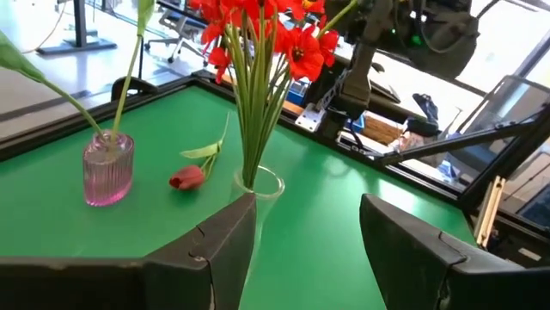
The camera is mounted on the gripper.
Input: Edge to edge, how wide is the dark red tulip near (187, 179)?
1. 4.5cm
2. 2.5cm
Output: 1
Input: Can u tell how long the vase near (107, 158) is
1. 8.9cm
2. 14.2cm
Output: 1
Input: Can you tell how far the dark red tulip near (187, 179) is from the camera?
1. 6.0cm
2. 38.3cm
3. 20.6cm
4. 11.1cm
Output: 2
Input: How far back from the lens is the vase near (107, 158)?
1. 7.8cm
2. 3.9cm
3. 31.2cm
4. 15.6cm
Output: 3
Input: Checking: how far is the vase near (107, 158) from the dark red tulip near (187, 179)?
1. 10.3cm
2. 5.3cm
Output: 1
